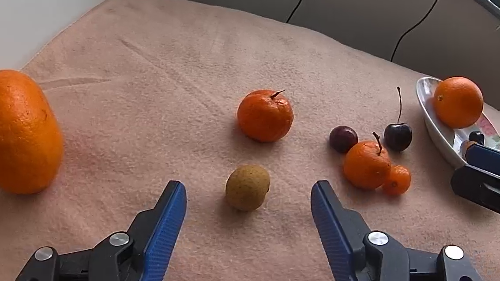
Q1. To move the small yellow-brown fruit at <248, 184> onto the spot of the dark cherry at <343, 136> by the shortest path, which way does it go in the image, right or left?
A1. right

Q2. If a robot told to pick up whichever of the dark cherry at <343, 136> or the small yellow-brown fruit at <248, 184> is on the right grabbed the wrong one, which did it grab?
A2. the small yellow-brown fruit

